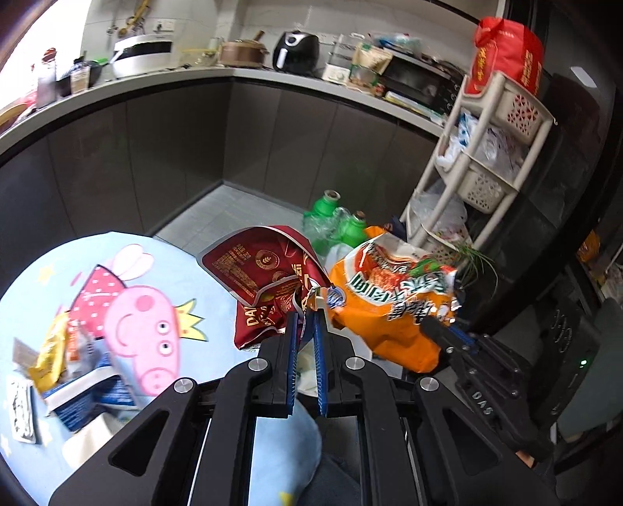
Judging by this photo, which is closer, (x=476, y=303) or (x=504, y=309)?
(x=504, y=309)

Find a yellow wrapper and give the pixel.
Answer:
(49,350)

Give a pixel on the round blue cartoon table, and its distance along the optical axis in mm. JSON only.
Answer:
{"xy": [203, 288], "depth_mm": 301}

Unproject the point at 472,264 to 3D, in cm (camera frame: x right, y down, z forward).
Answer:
(54.1, 1.0, 64.0)

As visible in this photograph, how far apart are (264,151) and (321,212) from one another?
573mm

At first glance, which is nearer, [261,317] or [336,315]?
[261,317]

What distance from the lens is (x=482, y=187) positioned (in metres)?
0.53

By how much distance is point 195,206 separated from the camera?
1295 mm

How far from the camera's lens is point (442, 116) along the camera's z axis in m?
0.91

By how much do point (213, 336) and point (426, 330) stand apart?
23.2 centimetres

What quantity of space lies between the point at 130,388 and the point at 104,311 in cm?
11.9

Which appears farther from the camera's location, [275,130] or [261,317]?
[275,130]

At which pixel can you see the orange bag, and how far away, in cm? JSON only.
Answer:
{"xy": [389, 311], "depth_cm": 20.0}

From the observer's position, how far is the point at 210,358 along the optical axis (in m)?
0.24

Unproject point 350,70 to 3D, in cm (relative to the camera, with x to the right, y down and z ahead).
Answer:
(23.6, -102.2, 96.0)

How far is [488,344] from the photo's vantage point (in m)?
0.17

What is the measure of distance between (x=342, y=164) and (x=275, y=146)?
383mm

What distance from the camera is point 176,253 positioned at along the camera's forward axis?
1.088 feet

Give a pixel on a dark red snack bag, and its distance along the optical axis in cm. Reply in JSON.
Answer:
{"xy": [265, 280], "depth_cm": 14.2}

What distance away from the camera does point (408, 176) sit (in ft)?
3.50

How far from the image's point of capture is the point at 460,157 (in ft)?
1.76
